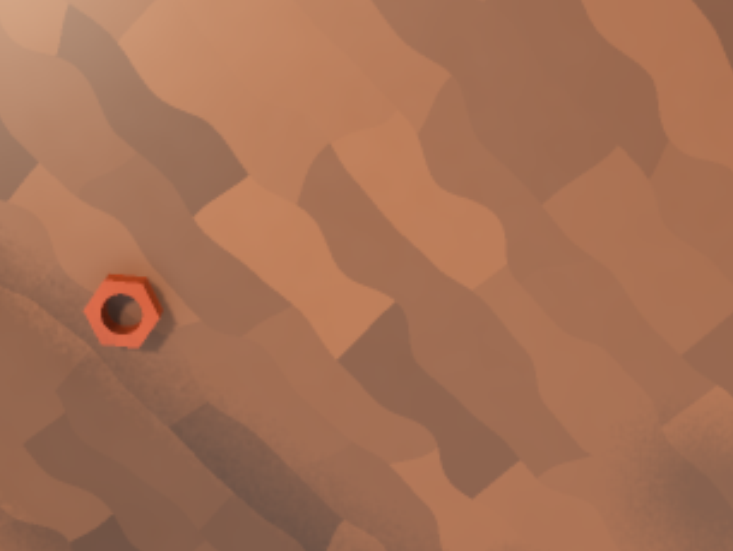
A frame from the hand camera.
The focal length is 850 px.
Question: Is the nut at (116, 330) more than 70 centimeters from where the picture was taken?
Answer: No

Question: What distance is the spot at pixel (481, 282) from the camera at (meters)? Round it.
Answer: 0.35 meters

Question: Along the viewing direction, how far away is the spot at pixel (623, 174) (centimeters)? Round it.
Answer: 35 centimeters

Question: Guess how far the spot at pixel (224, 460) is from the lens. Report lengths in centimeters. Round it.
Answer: 35 centimeters

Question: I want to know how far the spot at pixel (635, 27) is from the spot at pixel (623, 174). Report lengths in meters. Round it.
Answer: 0.05 meters

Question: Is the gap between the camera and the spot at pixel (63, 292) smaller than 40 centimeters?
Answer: Yes

